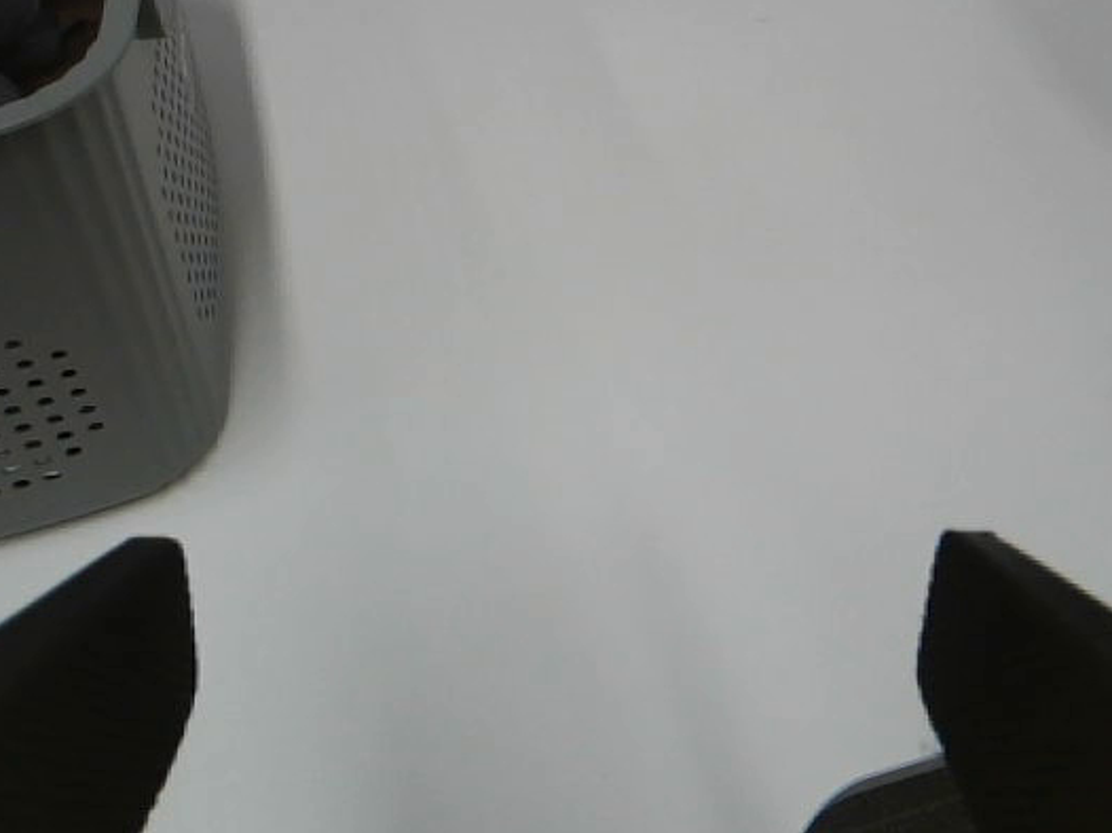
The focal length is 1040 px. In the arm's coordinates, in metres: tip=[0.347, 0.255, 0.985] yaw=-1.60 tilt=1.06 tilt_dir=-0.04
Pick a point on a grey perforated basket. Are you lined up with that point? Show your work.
Grey perforated basket: pixel (58, 278)
Going straight down, the gripper lands: below the image
Offset right in the image ≈ -0.145 m
Offset up in the image ≈ 0.162 m
Image right, in the arm's axes = (cos(yaw), sin(yaw)) = (cos(-1.60), sin(-1.60)) = (-0.029, -1.000)
Image up, in the arm's axes = (-sin(yaw), cos(yaw)) = (1.000, -0.029)
Move = offset right × image right + offset up × image up = -0.145 × (-0.029, -1.000) + 0.162 × (1.000, -0.029) = (0.166, 0.140) m
Target = tip + move = (0.347, 0.255) + (0.166, 0.140) = (0.513, 0.395) m
Distance to move = √(0.166² + 0.140²) = 0.217 m
Lined up (within 0.02 m)? 0.217 ≥ 0.02, so no
